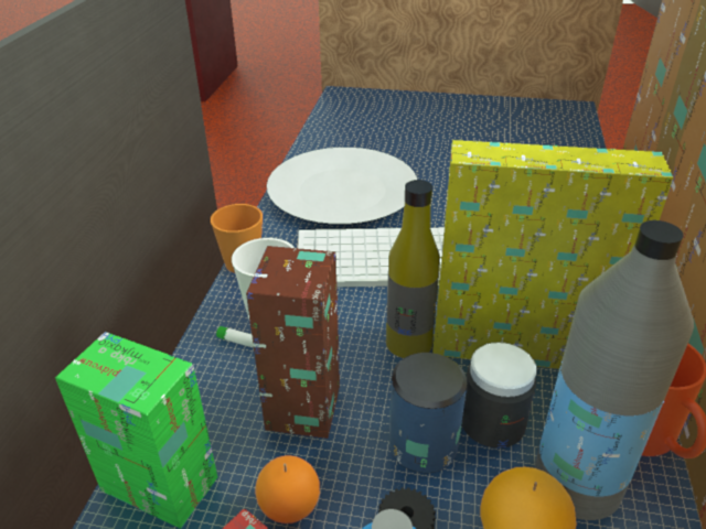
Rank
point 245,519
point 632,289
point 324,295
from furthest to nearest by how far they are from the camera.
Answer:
point 324,295
point 245,519
point 632,289

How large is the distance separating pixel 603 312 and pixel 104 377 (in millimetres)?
421

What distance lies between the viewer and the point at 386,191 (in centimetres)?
113.7

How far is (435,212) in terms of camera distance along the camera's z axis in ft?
3.577

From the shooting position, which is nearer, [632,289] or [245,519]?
[632,289]

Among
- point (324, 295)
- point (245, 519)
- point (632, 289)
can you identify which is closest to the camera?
point (632, 289)

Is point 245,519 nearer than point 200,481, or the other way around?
point 245,519

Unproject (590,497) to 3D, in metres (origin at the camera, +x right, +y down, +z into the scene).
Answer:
(0.224, 0.220, 0.622)

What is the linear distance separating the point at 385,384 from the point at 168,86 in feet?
3.200

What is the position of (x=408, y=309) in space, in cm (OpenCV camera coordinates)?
(6.5, 5.3, 77.0)

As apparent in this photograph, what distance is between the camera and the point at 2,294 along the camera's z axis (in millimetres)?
987

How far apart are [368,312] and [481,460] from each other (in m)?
0.265

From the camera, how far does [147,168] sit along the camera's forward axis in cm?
140.0

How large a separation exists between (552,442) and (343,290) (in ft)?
1.276

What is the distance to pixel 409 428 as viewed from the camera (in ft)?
2.121

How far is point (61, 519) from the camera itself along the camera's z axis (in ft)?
3.983

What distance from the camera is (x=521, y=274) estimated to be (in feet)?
2.390

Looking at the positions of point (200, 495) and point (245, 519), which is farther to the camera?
point (200, 495)

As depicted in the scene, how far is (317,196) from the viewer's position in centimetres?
112.5

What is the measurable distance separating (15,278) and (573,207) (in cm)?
83.2

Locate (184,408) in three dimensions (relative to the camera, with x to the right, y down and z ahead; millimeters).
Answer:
(-152, 130, 586)

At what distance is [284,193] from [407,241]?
17.34 inches

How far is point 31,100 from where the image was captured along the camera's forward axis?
1005 mm
